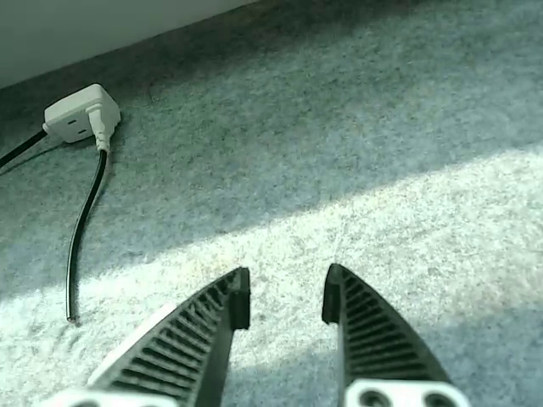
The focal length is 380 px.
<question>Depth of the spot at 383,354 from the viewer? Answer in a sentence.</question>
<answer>From the viewpoint of this photo, the spot at 383,354 is 91 millimeters away.</answer>
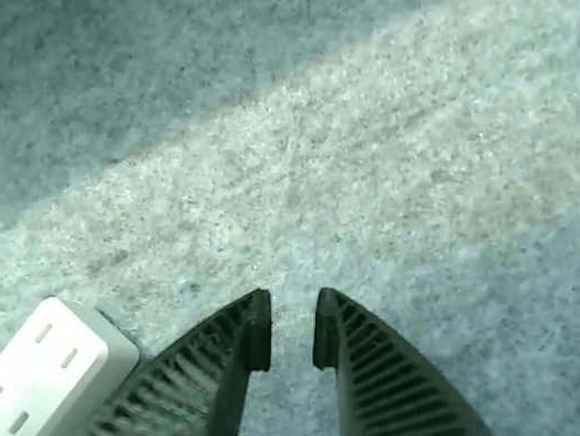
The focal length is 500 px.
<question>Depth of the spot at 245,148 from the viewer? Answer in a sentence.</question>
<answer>From the viewpoint of this photo, the spot at 245,148 is 172 millimeters away.</answer>
